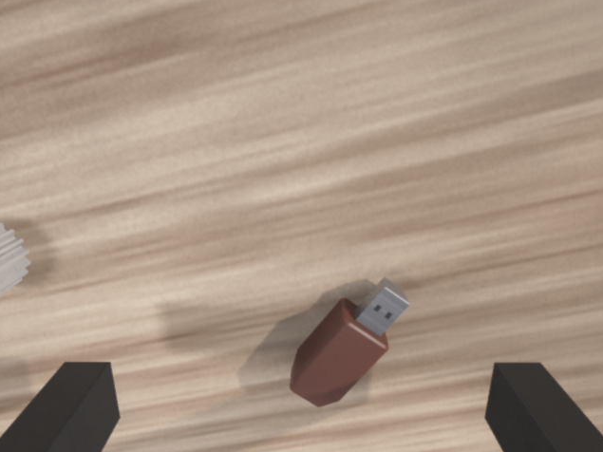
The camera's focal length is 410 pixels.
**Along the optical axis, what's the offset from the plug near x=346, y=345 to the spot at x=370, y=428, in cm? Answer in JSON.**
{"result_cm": 2.5}

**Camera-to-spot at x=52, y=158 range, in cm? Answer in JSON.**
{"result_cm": 10.4}

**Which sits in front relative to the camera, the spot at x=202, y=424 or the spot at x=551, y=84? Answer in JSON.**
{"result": "spot at x=551, y=84"}

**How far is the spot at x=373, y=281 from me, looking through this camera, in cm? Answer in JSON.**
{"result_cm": 11.2}

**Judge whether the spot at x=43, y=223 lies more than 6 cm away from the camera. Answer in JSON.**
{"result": true}

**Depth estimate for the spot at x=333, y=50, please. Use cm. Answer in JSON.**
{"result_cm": 9.3}

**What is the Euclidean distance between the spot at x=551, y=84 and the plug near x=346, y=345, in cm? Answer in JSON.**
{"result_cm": 7.8}

